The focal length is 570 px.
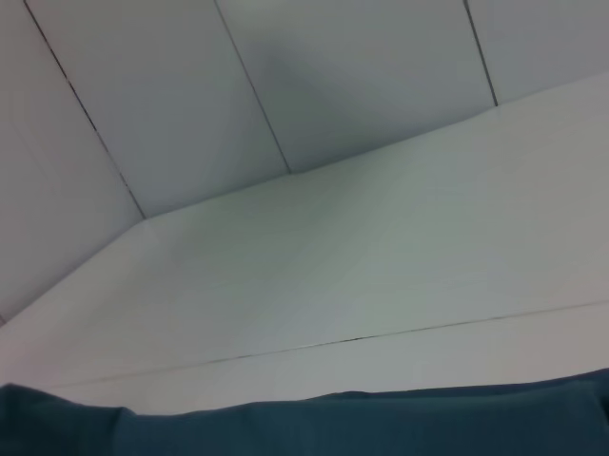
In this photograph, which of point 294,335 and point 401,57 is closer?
point 294,335

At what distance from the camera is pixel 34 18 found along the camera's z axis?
3.615 feet

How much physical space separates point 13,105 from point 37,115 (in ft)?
0.150

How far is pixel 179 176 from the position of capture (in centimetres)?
116.4

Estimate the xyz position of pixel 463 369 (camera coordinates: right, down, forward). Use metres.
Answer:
(0.100, 0.090, 0.376)

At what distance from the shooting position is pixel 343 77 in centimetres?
95.7

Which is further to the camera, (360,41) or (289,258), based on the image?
(360,41)

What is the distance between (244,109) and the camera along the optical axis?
3.432 ft

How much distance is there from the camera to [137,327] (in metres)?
0.690

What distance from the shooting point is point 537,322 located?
1.277 feet

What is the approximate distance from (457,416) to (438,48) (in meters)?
0.690

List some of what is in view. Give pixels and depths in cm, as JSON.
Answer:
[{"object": "teal cloth", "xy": [380, 427], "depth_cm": 34.8}]

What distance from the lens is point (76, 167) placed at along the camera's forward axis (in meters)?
1.137

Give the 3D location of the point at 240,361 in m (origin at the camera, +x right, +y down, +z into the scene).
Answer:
(-0.061, 0.115, 0.507)

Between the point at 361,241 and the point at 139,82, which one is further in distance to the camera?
the point at 139,82

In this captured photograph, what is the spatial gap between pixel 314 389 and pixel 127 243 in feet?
2.571

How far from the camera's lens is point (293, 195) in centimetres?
93.8

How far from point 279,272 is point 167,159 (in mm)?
583
